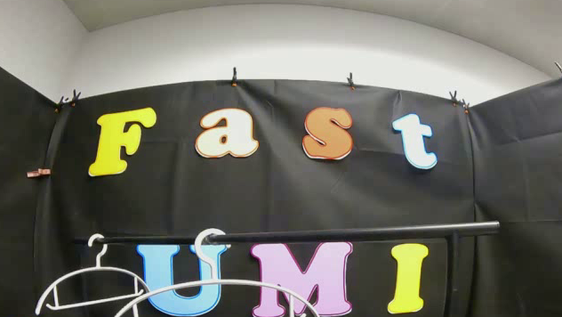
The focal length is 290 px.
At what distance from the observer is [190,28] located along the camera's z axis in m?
1.73

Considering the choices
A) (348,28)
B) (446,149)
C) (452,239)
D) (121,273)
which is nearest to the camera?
(452,239)

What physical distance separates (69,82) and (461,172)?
235.7 cm

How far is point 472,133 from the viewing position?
1208 mm

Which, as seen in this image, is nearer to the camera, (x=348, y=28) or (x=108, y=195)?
(x=108, y=195)

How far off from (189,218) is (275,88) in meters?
0.70

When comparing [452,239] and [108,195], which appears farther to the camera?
[108,195]

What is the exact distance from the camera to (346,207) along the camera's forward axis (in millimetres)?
1010

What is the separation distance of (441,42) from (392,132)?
5.516 feet

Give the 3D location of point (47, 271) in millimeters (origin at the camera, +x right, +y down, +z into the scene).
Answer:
(-916, 411, 739)

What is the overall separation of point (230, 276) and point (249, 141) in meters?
0.56

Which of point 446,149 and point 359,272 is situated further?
point 446,149

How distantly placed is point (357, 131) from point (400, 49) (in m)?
1.28

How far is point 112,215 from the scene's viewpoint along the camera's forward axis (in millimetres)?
892

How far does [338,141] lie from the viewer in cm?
111.9

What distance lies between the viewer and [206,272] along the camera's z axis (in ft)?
2.81

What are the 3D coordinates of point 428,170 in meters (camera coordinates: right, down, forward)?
(0.621, 0.025, 1.097)

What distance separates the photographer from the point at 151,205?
3.034ft

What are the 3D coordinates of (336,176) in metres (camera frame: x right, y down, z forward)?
(0.209, 0.073, 1.059)

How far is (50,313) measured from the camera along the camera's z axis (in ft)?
2.17

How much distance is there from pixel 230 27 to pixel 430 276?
78.09 inches

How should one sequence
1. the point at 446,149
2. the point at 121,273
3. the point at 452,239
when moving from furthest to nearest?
1. the point at 446,149
2. the point at 121,273
3. the point at 452,239

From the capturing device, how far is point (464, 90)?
1.51 m
